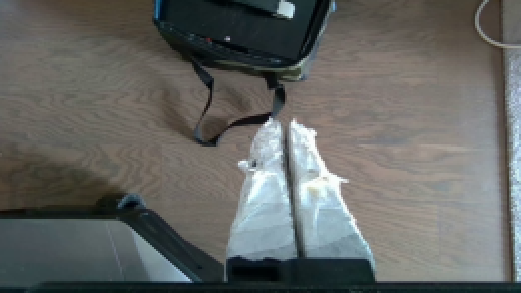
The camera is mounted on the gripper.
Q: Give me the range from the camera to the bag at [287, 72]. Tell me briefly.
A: About 48.5 cm.
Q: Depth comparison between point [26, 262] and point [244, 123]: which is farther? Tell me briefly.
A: I'd go with point [244, 123].
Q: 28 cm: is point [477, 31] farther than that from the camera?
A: Yes
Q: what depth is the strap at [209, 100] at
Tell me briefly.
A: Roughly 55.7 cm.
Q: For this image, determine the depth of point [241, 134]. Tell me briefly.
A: Depth: 59.8 cm.
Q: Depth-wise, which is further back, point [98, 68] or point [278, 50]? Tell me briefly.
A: Point [98, 68], by depth.
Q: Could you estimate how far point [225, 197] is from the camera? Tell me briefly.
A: About 59.5 cm.
